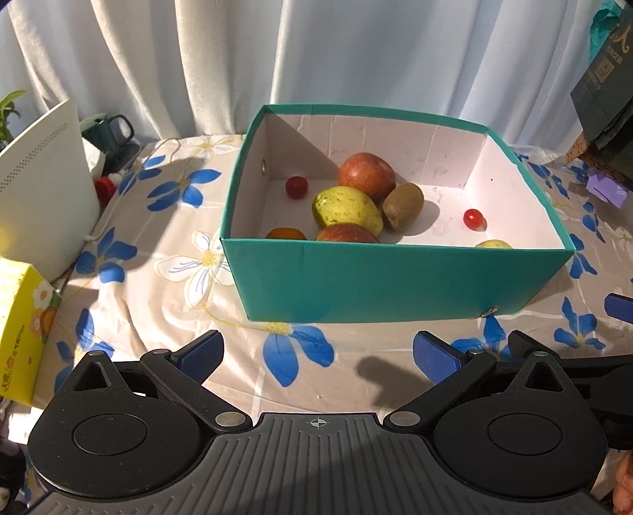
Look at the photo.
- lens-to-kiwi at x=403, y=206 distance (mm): 295
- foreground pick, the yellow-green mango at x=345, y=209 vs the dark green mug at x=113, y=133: yellow-green mango
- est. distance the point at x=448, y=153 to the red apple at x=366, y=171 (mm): 130
